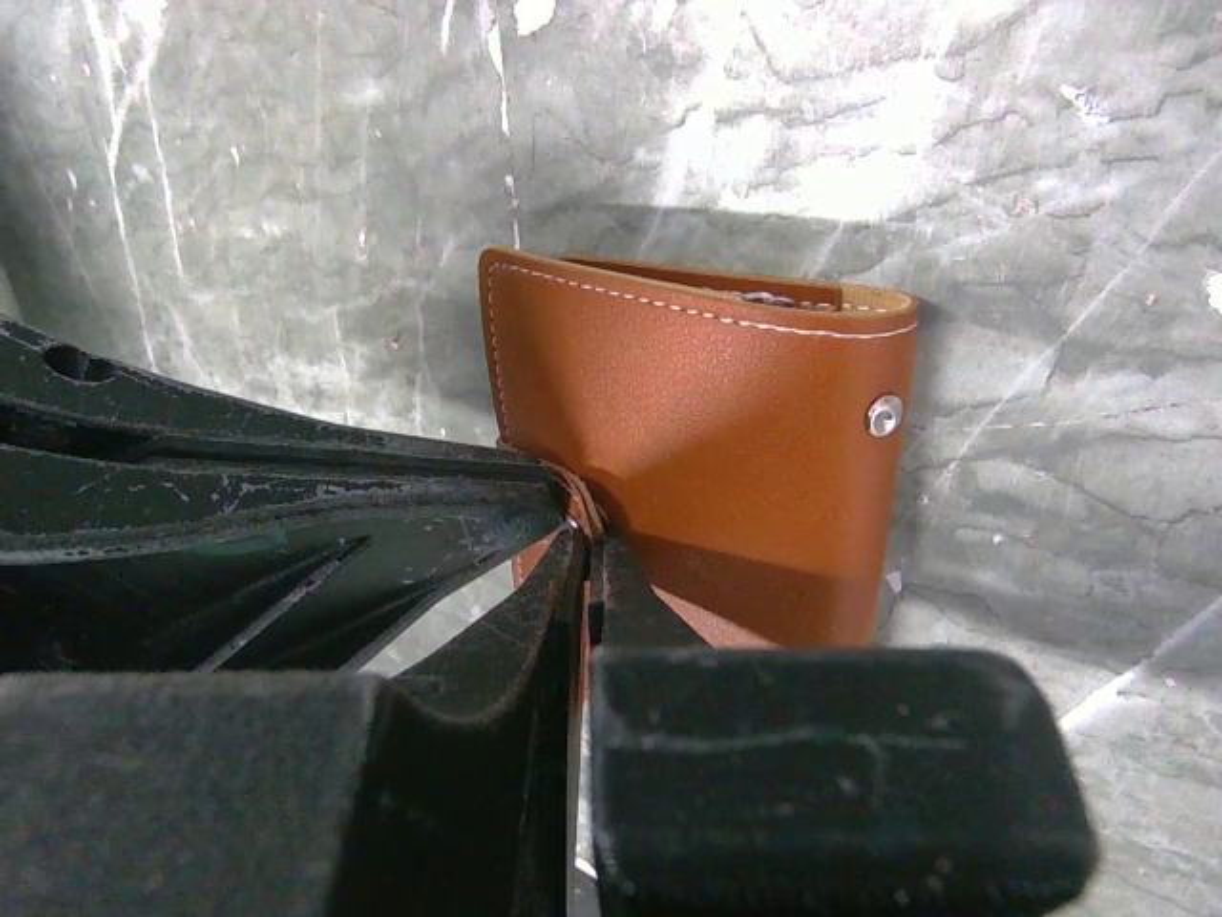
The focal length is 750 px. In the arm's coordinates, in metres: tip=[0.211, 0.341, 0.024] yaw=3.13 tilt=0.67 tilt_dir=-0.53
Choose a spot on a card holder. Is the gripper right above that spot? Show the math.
Card holder: at (722, 409)
Where the gripper would land: (656, 496)
Offset right in the picture ≈ 0.022 m
Offset up in the picture ≈ 0.036 m
Picture right, in the arm's axes = (cos(yaw), sin(yaw)) = (cos(3.13), sin(3.13)) = (-1.000, 0.012)
Picture up, in the arm's axes = (-sin(yaw), cos(yaw)) = (-0.012, -1.000)
Move = offset right × picture right + offset up × picture up = 0.022 × (-1.000, 0.012) + 0.036 × (-0.012, -1.000) = (-0.022, -0.036) m
New position = tip + move = (0.211, 0.341) + (-0.022, -0.036) = (0.189, 0.305) m
Distance to move = √((-0.022)² + (-0.036)²) = 0.042 m
Lined up (within 0.02 m)? 0.042 ≥ 0.02, so no
